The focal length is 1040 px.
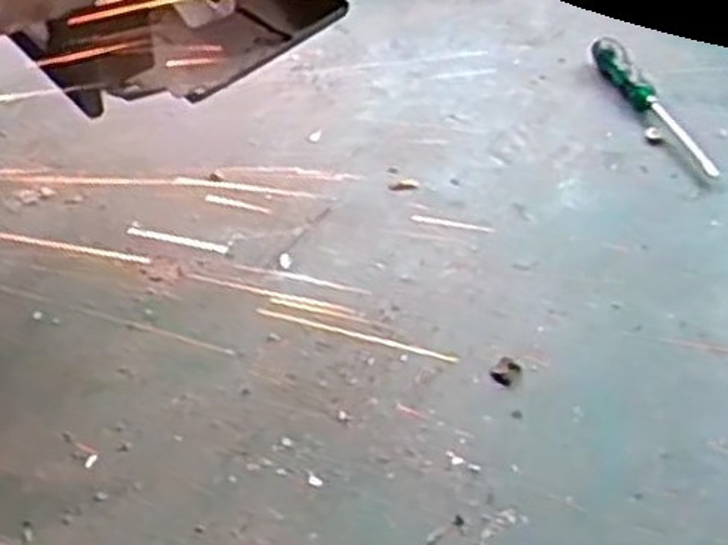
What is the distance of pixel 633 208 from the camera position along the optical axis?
108.8 centimetres

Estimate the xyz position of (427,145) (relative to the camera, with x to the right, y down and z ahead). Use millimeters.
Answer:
(72, -143, 1176)

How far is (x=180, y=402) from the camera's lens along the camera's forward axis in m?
0.889

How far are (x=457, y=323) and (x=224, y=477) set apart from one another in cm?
26.3

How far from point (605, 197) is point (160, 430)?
53.3 centimetres

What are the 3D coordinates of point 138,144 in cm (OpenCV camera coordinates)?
(-26.7, -15.2, 122.7)

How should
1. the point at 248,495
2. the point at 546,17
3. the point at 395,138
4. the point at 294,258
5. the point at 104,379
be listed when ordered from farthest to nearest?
the point at 546,17, the point at 395,138, the point at 294,258, the point at 104,379, the point at 248,495

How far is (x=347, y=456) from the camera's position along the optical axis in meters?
0.836

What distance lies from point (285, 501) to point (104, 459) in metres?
0.157

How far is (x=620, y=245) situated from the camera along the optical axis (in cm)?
103.5

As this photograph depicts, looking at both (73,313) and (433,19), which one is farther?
(433,19)

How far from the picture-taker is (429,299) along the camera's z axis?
0.981 m

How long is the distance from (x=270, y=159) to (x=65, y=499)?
50.0cm

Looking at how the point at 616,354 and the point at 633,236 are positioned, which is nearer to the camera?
the point at 616,354

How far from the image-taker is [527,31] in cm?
137.7

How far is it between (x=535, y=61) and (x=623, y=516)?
703 millimetres

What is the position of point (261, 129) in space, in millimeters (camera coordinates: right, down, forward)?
(-121, -169, 1226)

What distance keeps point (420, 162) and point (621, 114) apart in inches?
10.02

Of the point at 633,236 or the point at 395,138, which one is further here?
the point at 395,138

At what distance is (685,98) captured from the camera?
1261 mm

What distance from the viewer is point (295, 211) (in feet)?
3.616

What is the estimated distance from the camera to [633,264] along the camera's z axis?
1.011 metres

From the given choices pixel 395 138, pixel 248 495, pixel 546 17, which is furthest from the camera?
pixel 546 17
